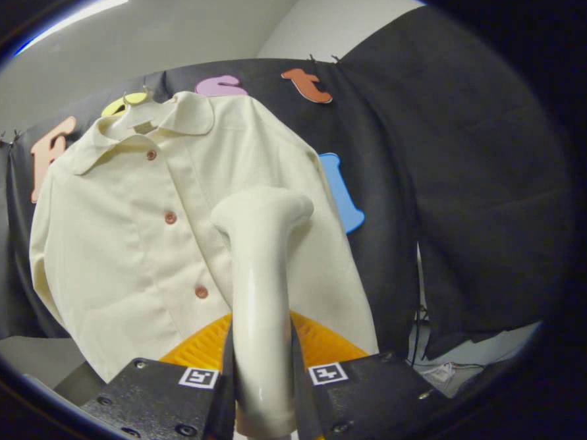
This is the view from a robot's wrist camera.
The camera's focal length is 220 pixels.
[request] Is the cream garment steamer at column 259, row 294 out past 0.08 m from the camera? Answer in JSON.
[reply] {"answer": true}
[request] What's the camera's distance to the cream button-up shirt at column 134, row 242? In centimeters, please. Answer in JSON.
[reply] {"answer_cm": 18.8}
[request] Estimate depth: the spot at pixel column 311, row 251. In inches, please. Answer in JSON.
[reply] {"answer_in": 9.9}
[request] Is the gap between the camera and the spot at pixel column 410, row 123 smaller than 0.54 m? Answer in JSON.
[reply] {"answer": false}
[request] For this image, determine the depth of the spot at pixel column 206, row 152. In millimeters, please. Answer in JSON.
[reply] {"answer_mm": 250}
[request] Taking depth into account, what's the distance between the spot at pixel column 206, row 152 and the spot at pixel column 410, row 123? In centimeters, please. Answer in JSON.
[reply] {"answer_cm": 87.8}
